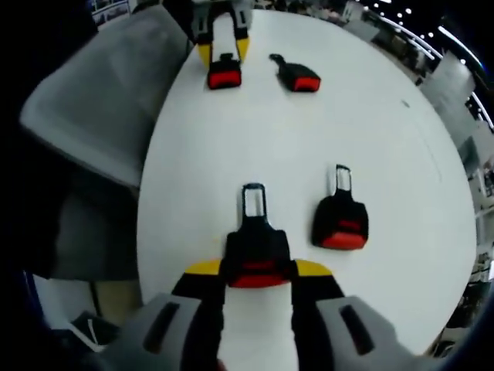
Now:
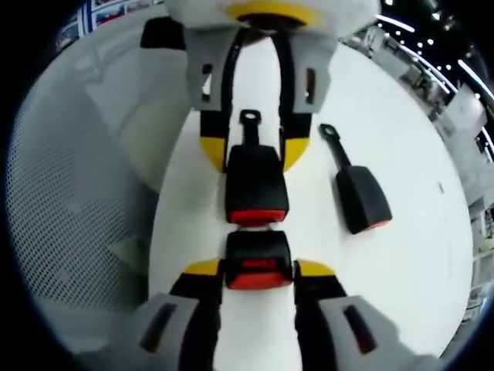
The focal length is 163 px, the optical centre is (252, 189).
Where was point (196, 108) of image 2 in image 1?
[192, 40]
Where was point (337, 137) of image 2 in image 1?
[281, 58]
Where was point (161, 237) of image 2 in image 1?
[169, 105]
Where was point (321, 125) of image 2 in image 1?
[271, 54]
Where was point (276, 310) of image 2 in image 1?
[242, 123]
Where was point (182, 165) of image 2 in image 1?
[183, 78]
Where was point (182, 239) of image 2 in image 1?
[182, 101]
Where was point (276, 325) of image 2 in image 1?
[243, 132]
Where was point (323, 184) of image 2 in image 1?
[269, 74]
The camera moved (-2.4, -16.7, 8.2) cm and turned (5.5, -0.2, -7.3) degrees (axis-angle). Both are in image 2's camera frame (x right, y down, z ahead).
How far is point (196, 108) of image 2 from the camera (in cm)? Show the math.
Match in image 1: (192, 40)
Lens distortion: too large to triangulate
Depth by eye ≈ 9.8 cm
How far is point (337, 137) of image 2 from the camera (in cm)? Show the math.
Match in image 1: (281, 58)
Lens distortion: too large to triangulate
Depth by eye ≈ 19.9 cm
